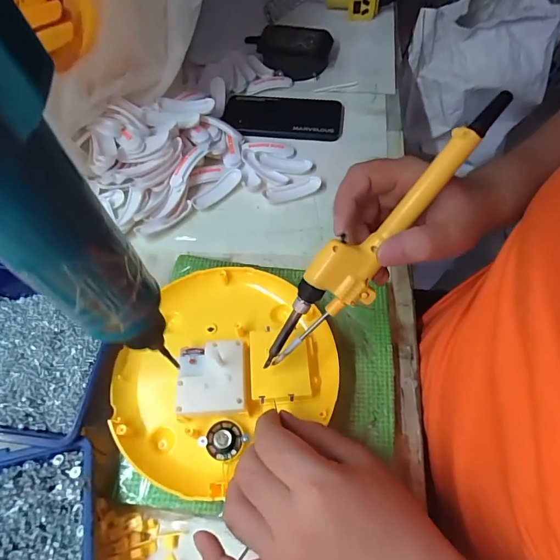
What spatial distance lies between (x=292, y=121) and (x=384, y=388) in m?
0.363

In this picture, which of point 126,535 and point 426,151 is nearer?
point 126,535

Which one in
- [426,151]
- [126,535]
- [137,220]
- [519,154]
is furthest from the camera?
[426,151]

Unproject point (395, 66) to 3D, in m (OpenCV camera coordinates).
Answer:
(0.177, -0.329, 0.583)

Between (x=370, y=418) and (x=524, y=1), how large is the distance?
0.851m

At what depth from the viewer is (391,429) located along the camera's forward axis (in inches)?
12.17

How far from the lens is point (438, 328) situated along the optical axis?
354 millimetres

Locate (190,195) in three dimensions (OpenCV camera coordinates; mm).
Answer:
(-109, -103, 458)

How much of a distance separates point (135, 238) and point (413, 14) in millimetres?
2331

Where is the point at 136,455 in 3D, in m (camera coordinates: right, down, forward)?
(-0.107, 0.131, 0.283)

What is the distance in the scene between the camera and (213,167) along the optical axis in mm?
465

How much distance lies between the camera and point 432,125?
0.733m

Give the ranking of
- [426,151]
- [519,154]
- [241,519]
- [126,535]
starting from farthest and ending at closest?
1. [426,151]
2. [519,154]
3. [126,535]
4. [241,519]

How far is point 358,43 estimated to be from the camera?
1.984ft

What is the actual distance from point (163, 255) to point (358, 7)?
0.553m

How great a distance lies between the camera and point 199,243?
42.0 centimetres

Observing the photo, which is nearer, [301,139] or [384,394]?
[384,394]

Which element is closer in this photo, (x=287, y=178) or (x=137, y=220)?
(x=137, y=220)

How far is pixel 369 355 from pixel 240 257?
0.172 meters

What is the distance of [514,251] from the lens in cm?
27.4

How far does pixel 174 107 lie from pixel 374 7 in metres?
0.410

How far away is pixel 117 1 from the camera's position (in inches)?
17.11

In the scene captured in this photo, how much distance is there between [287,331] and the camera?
0.282 metres
